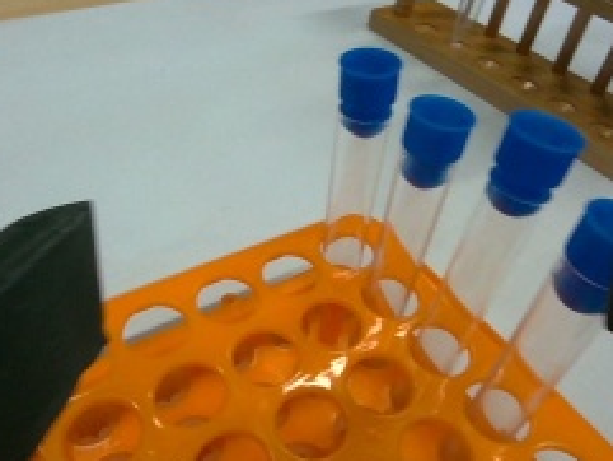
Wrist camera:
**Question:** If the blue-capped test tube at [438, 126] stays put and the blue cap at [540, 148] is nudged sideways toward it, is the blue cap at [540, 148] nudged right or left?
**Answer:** Left

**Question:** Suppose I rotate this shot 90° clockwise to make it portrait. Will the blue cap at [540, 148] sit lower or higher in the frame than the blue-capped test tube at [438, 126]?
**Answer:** Lower

